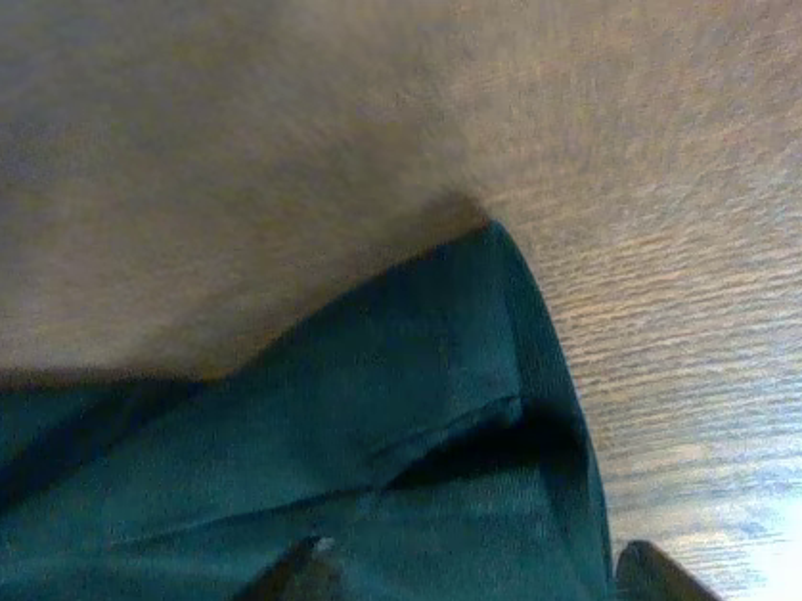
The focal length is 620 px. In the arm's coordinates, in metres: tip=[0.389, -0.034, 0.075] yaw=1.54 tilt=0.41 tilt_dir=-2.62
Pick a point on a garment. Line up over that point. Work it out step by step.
Garment: at (81, 510)
Spot straight below the gripper: (534, 452)
Error right in the picture ≈ -0.137 m
Error up in the picture ≈ -0.024 m
Picture right, in the arm's axes = (cos(yaw), sin(yaw)) = (cos(1.54), sin(1.54)) = (0.031, 1.000)
Picture up, in the arm's axes = (-sin(yaw), cos(yaw)) = (-1.000, 0.031)
Move = error right × picture right + error up × picture up = -0.137 × (0.031, 1.000) + (-0.024) × (-1.000, 0.031) = (0.020, -0.138) m
Goal = tip + move = (0.389, -0.034) + (0.020, -0.138) = (0.409, -0.172) m
Distance to move = √(0.020² + (-0.138)²) = 0.139 m
Already lined up (within 0.02 m)? 0.139 ≥ 0.02, so no
